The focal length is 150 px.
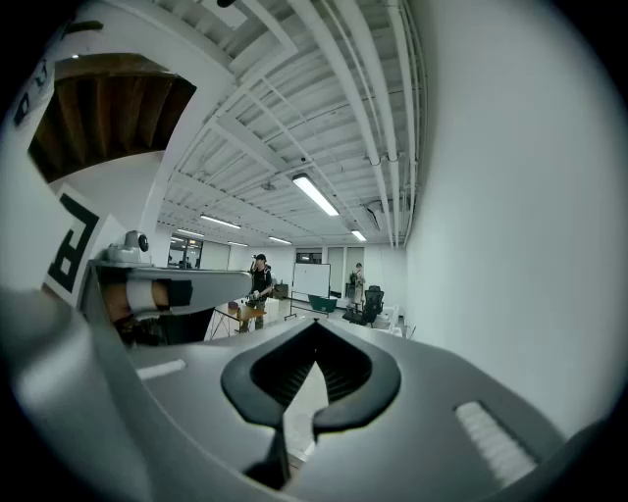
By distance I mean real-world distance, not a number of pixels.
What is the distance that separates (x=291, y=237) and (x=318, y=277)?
1.458 m

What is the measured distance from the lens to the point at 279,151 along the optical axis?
1.502 metres

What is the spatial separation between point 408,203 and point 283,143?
188.7cm

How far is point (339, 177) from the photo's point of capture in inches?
74.35

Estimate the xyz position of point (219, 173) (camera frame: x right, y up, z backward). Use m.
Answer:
(-1.374, 1.070, -1.739)

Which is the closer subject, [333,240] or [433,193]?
[433,193]

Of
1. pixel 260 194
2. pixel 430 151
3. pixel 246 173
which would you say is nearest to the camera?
pixel 430 151

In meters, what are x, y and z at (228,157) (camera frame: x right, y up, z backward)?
(-1.087, 1.124, -1.492)

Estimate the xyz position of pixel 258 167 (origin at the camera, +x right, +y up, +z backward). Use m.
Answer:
(-0.742, 1.044, -1.686)

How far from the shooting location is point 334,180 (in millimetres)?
1963

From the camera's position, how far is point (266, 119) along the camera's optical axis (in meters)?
1.080

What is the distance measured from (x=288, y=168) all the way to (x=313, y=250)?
9.026ft

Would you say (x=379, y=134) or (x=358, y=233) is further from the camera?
(x=358, y=233)

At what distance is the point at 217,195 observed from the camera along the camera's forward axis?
2.257 m

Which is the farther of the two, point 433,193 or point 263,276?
point 263,276

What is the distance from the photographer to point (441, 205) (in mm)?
1010

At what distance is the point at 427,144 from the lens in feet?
3.266

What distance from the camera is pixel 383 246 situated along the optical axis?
12.198ft

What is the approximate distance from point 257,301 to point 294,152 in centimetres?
270.1

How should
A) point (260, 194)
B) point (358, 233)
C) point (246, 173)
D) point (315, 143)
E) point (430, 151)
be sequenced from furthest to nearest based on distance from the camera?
point (358, 233) → point (260, 194) → point (246, 173) → point (315, 143) → point (430, 151)

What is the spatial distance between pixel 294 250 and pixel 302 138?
10.909 feet

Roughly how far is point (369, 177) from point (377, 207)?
24.52 inches

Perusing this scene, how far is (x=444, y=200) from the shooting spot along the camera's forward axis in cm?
91.0
